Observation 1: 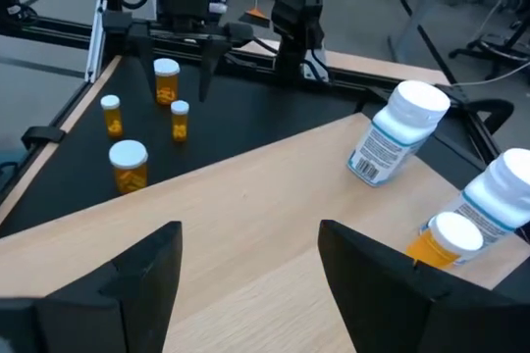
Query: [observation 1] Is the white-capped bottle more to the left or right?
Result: right
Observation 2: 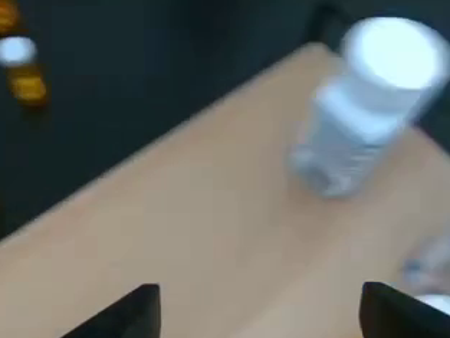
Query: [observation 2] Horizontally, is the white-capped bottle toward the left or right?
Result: right
